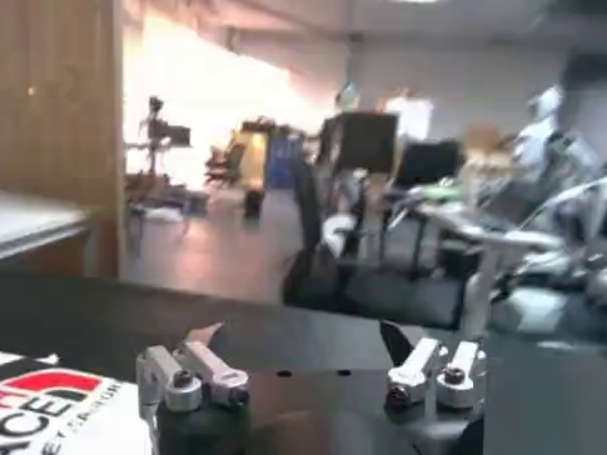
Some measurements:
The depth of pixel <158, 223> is 15.4 feet.
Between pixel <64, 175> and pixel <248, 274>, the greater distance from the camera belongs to pixel <248, 274>.
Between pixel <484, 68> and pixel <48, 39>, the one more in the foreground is pixel <48, 39>.
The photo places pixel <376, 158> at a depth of 7.5 feet.
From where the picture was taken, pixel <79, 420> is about 1.1 feet away.
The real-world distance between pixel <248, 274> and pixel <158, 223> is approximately 6.0 feet.
